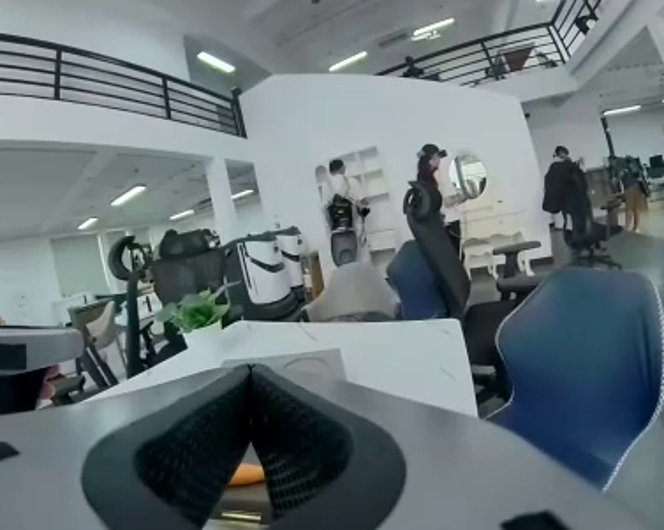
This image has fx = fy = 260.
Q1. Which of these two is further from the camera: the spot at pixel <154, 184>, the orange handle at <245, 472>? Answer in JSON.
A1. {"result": "spot at pixel <154, 184>"}

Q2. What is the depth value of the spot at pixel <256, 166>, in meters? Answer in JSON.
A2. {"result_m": 4.11}

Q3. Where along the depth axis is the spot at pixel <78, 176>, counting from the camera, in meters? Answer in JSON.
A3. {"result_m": 2.62}

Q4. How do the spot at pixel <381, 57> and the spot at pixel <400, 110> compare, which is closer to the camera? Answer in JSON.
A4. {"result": "spot at pixel <400, 110>"}

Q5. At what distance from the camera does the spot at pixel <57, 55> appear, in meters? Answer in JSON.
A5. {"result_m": 1.32}

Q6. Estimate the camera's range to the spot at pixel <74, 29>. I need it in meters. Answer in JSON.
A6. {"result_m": 1.47}

